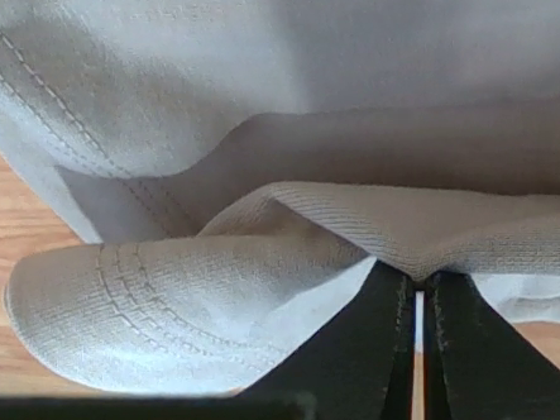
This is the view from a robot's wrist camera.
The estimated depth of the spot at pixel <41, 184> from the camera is 15.6cm.
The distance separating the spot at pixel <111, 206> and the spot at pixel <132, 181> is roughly 0.7cm.
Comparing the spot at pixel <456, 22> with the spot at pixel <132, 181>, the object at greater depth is the spot at pixel <132, 181>.
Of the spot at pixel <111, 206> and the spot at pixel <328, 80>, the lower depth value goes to the spot at pixel <328, 80>.
